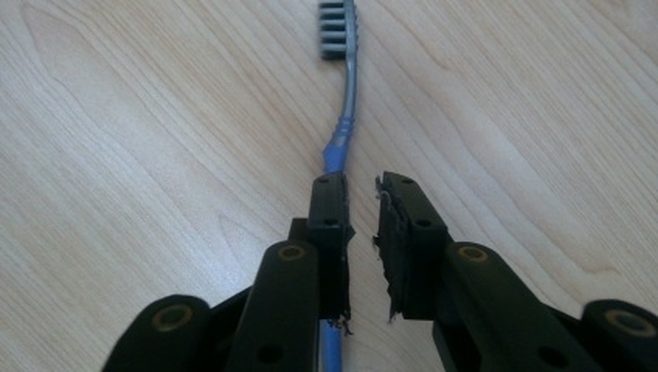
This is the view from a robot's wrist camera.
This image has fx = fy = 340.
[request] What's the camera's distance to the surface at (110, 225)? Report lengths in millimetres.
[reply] 151 mm
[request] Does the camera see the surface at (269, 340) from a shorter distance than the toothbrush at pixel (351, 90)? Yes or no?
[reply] Yes
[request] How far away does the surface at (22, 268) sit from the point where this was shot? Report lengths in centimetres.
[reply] 14.8 cm
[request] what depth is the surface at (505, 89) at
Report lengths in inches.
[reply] 6.6 in
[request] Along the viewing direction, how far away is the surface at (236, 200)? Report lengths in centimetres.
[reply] 15.6 cm
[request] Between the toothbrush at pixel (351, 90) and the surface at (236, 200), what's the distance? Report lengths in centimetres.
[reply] 7.3 cm
